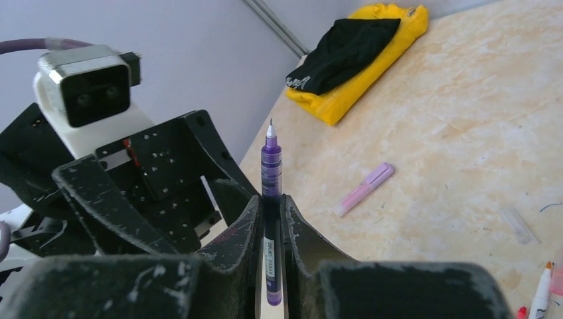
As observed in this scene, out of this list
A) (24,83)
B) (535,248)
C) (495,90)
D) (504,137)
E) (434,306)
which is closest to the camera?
(434,306)

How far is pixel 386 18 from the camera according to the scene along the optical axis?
0.571 m

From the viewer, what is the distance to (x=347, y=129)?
0.580 m

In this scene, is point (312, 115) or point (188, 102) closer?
point (312, 115)

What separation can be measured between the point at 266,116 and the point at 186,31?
0.333 meters

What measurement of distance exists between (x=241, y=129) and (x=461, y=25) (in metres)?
0.607

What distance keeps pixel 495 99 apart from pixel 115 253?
47.2 cm

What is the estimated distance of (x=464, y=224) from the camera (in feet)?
1.113

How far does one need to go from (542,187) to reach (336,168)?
30.0 centimetres

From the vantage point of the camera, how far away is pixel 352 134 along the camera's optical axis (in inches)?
22.12

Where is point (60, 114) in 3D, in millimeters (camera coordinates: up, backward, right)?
(30, -181, -141)

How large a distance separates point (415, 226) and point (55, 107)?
1.308 feet

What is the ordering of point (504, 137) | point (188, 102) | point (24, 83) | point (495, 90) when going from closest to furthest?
point (504, 137)
point (495, 90)
point (24, 83)
point (188, 102)

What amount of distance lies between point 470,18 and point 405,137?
248 mm

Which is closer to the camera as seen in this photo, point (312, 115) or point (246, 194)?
point (246, 194)

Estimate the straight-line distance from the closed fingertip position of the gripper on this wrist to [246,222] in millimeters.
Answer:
46

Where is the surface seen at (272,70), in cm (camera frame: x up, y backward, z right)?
(29.0, -91.9, -2.9)

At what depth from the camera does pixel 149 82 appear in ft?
2.413

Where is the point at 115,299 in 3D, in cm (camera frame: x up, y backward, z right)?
(-1.5, -3.1, -1.8)

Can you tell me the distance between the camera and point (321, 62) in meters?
0.703

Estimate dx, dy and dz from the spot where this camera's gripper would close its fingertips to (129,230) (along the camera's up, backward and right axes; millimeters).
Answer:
(-17, -8, -80)

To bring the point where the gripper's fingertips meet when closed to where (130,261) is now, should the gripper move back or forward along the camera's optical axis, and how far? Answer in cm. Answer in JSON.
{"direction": "back", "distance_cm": 11.5}

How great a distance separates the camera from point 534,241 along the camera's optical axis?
0.936 feet

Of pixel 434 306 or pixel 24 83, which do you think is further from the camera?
pixel 24 83

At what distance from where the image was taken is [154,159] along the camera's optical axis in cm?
20.1

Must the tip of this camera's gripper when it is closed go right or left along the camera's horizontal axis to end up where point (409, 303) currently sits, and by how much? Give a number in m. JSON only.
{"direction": "right", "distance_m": 0.018}

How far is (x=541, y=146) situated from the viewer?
32.3cm
